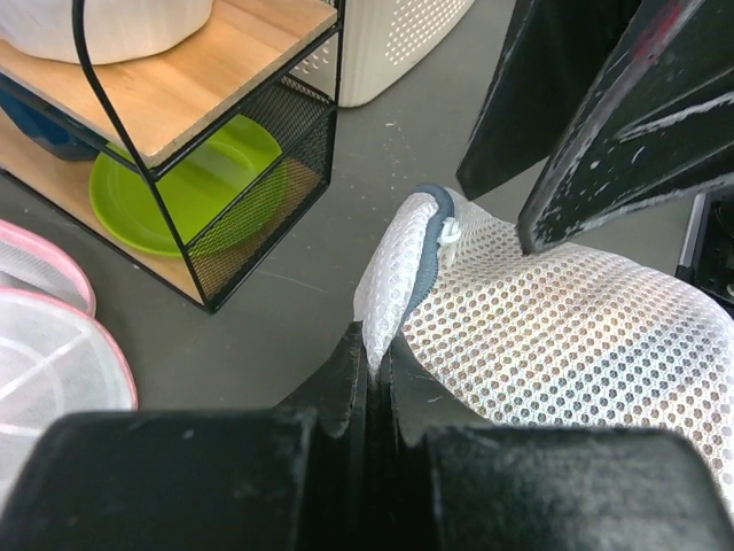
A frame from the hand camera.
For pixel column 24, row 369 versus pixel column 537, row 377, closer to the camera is pixel column 537, row 377.
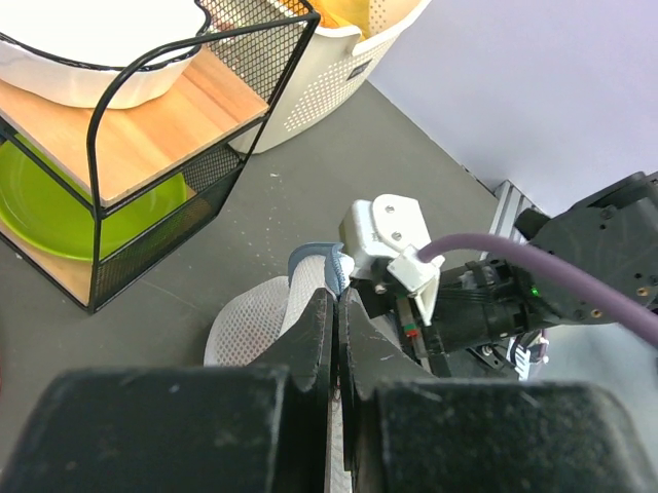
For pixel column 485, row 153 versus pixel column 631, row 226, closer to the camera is pixel column 631, row 226.
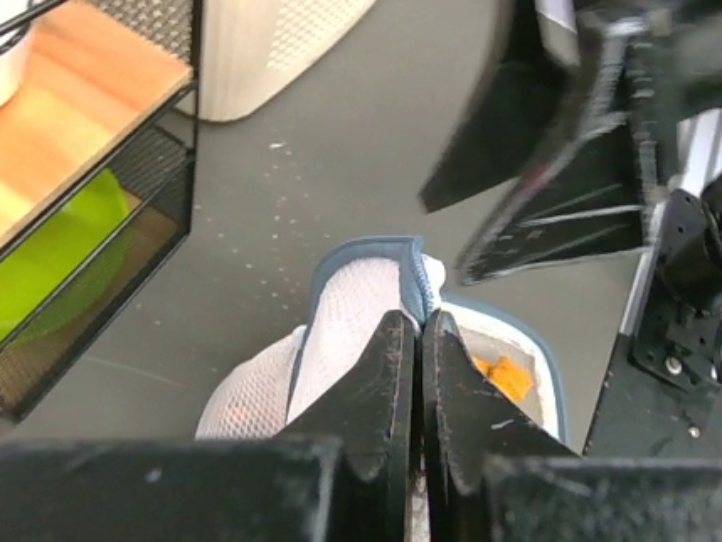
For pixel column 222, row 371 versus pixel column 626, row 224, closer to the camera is pixel column 626, row 224.
